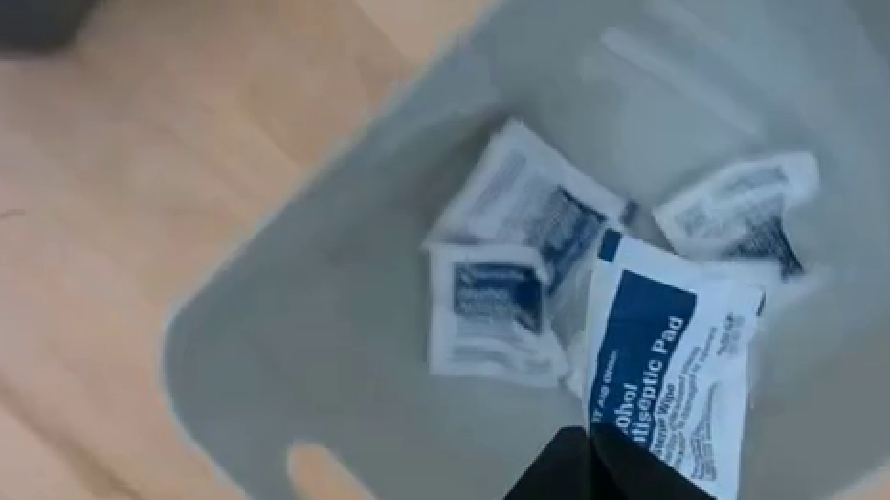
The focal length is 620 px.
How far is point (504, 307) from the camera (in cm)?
18.8
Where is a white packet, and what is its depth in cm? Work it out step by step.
Location: (492, 340)
Edge pixels: (432, 313), (548, 316)
Apparent size = sqrt((548 - 432)**2 + (316 - 313)**2) = 116 px
Physical size ~ 3.6 cm
Depth = focal length * physical size / apparent size = 620 * 3.6 / 116 = 19.2 cm
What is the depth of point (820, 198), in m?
0.181
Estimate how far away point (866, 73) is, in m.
0.170
